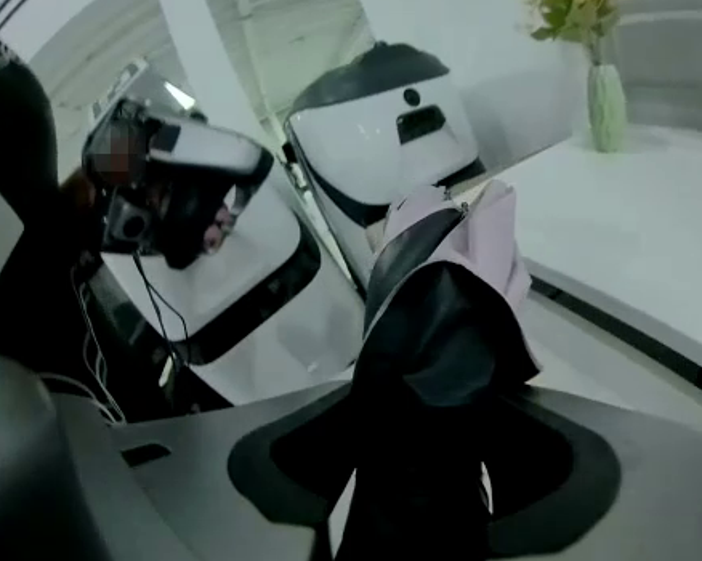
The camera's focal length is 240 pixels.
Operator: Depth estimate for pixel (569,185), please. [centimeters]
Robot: 20.4cm
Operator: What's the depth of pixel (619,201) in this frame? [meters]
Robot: 0.144m
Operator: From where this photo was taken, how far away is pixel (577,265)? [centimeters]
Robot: 13.1cm
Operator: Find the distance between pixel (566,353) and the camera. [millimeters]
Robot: 210mm
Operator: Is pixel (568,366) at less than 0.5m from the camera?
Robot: yep
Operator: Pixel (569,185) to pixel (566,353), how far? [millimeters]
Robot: 213mm
